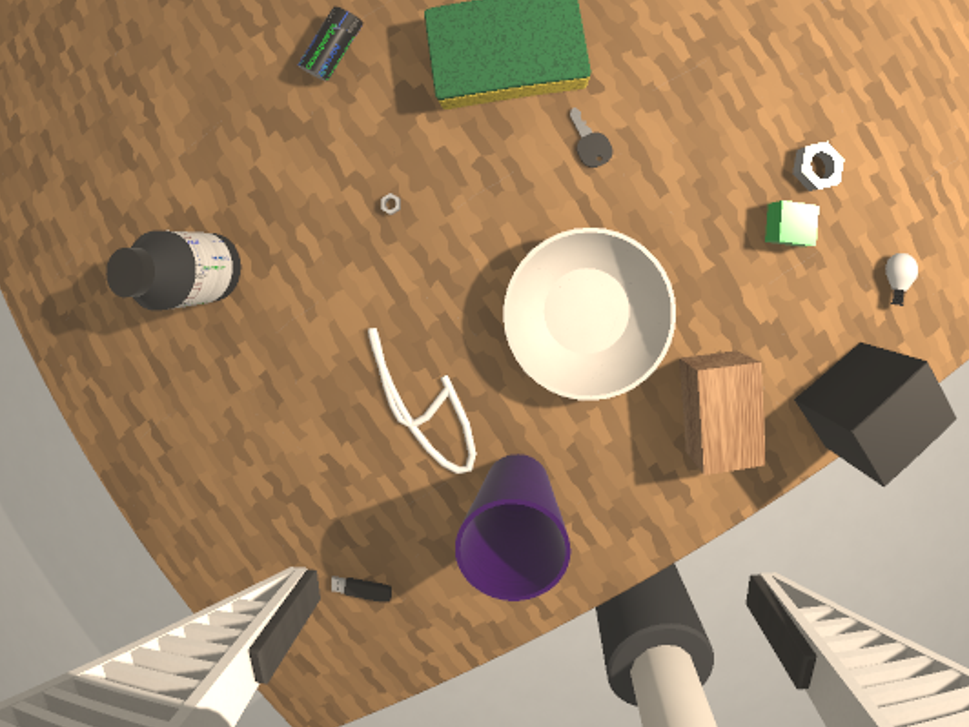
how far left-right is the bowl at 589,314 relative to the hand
1.5 inches right
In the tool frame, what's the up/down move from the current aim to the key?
5.9 inches up
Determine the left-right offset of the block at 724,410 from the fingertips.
4.8 inches right
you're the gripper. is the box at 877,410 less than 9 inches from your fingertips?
nope
